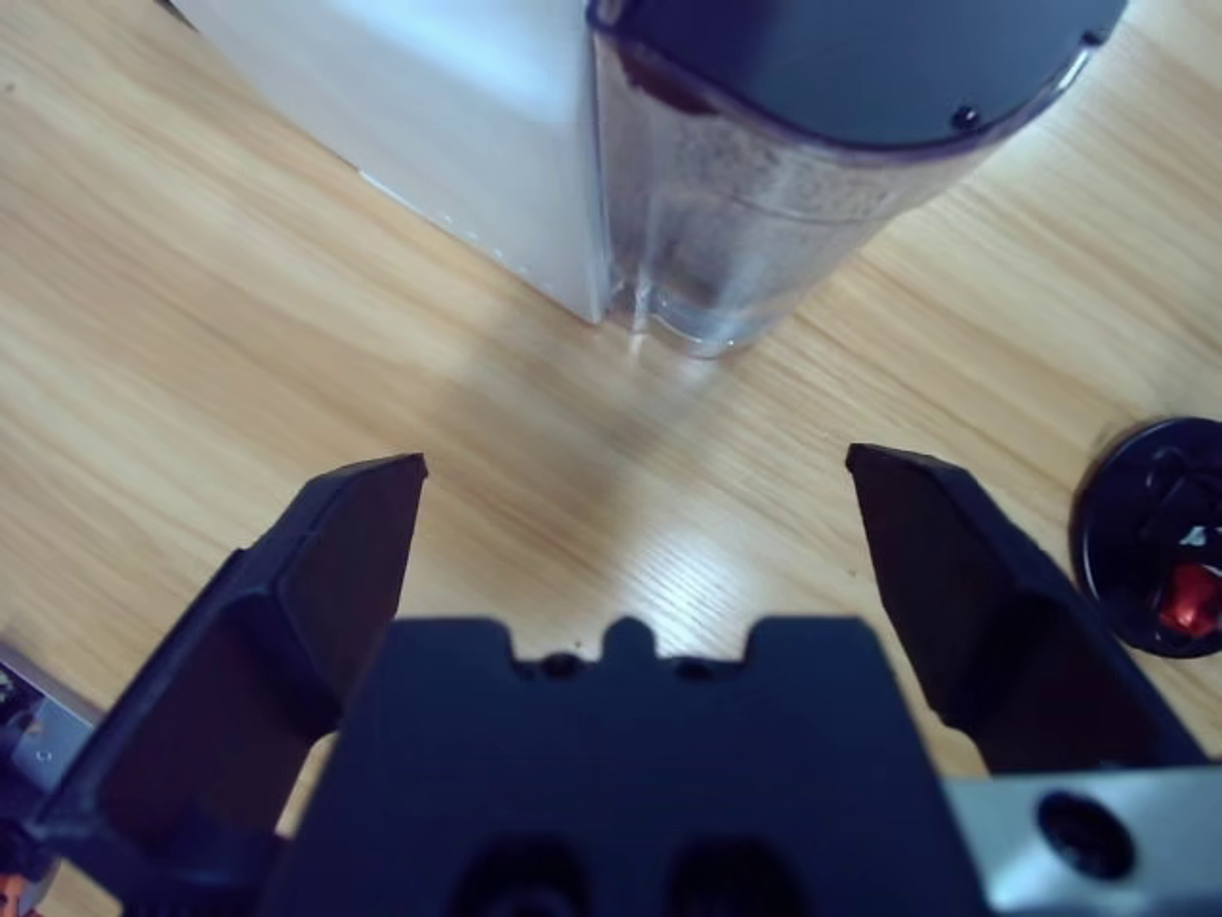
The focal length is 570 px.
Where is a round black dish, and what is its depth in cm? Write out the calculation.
Position in the image: (1156, 539)
Opposite edges: (1145, 423), (1145, 650)
Size in pixels = 650 − 423 = 227 px
Actual size ≈ 10.4 cm
Depth = focal length × actual size / size in pixels = 570 × 10.4 / 227 = 26.1 cm
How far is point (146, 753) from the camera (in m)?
0.06
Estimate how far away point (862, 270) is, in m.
0.26
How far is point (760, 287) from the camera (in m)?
0.16
